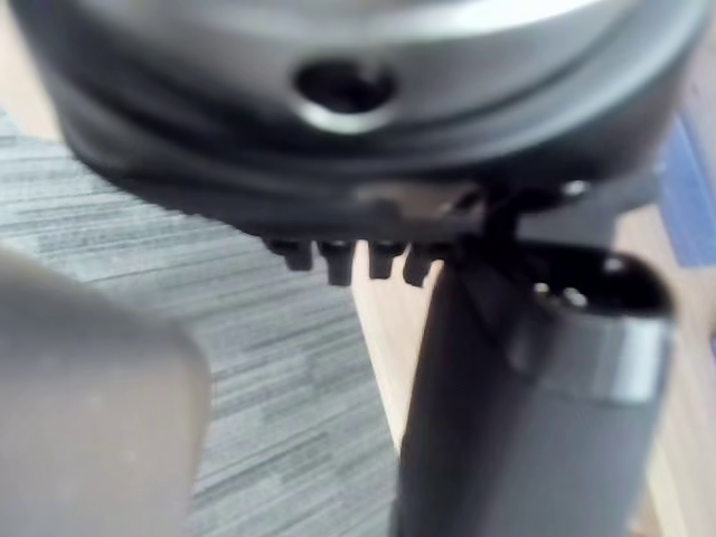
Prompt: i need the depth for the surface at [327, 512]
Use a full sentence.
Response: The distance between the lens and the surface at [327, 512] is 22.6 inches.

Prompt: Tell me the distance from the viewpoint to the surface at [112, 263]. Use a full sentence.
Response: Relative to the camera, the surface at [112, 263] sits at a depth of 19.6 inches.

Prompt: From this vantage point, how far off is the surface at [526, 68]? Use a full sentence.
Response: In this image, the depth of the surface at [526, 68] is roughly 1.5 inches.

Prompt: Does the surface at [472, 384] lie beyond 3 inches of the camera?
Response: No.

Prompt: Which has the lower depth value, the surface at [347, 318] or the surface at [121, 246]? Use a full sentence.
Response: Of the surface at [121, 246] and the surface at [347, 318], the one nearer the lens is the surface at [121, 246].

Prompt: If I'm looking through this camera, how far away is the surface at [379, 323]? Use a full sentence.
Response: Seen from the camera, the surface at [379, 323] lies at a depth of 24.2 inches.

